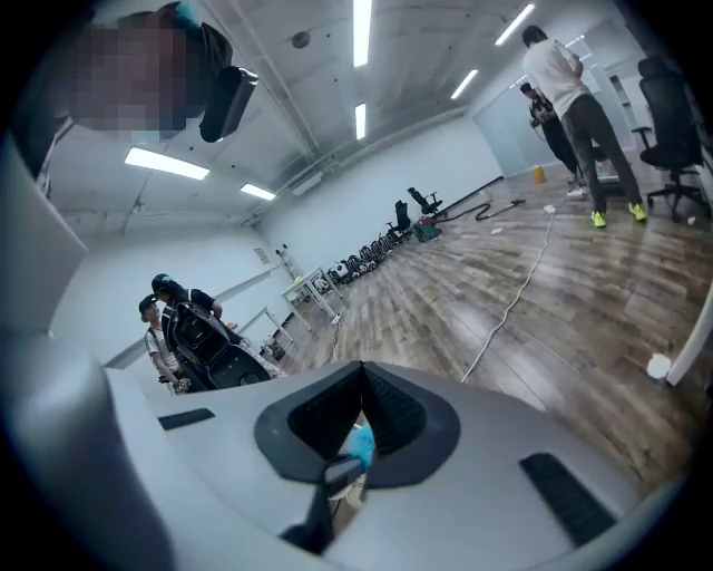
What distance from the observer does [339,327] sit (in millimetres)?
2182

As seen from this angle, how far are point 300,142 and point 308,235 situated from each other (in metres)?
2.672

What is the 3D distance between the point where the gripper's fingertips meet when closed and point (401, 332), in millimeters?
1342

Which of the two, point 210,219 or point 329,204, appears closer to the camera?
point 210,219

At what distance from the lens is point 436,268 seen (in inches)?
78.49

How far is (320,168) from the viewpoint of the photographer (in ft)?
13.249

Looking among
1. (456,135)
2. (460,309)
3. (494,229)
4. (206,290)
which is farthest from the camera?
(456,135)

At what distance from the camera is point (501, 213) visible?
6.879 ft

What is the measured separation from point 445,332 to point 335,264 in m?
4.570

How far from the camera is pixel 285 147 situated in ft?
9.943

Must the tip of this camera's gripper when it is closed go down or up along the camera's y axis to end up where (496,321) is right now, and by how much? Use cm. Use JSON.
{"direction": "down", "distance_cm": 20.3}

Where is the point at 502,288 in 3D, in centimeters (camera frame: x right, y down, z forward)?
(104.0, 6.3, 101.8)

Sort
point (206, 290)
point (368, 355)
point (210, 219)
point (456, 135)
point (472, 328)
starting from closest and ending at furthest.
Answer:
1. point (472, 328)
2. point (368, 355)
3. point (206, 290)
4. point (210, 219)
5. point (456, 135)

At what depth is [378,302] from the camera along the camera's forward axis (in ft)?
7.028

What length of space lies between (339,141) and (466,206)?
12.548ft

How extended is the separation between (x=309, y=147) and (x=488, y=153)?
5748 mm

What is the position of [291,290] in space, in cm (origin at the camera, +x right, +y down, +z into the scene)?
(-107.8, 16.6, 249.0)

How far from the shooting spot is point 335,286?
462.1 cm

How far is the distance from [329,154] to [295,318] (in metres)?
4.288

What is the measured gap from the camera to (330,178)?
4607 millimetres

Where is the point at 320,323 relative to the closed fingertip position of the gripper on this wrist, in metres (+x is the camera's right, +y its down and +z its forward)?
(-0.673, 0.685, 2.611)

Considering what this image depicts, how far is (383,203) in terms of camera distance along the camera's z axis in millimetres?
4798

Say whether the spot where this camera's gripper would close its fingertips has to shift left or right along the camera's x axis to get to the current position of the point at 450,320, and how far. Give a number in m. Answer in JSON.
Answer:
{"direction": "right", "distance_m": 0.655}

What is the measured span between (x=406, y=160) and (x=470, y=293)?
16.217ft

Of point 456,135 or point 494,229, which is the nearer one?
point 494,229

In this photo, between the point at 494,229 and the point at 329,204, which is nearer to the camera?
the point at 494,229

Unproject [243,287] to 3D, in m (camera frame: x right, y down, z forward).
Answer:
(-2.726, 0.172, 3.440)
